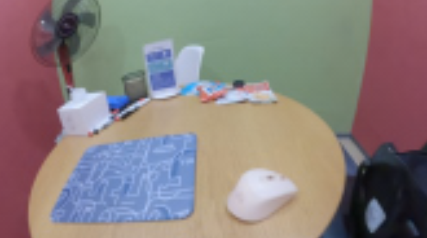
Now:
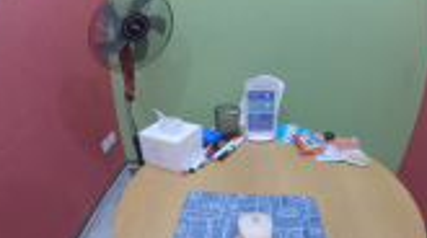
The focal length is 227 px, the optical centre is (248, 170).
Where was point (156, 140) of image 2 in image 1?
[67, 111]
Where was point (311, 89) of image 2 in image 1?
[243, 52]
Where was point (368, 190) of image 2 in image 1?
[268, 122]
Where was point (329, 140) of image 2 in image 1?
[238, 87]
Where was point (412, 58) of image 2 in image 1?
[350, 9]
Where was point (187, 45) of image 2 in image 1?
[120, 32]
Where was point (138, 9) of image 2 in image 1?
[69, 9]
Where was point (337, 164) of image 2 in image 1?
[238, 104]
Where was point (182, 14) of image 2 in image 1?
[113, 5]
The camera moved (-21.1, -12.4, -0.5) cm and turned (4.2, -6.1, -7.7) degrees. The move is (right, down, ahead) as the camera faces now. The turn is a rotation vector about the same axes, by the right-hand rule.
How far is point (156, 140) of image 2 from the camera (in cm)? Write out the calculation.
Same point in image 1: (67, 111)
Lens distortion: too large to triangulate
Depth ≈ 55.9 cm
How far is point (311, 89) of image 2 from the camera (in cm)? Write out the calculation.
Same point in image 1: (243, 52)
Lens distortion: too large to triangulate
Depth ≈ 141.5 cm
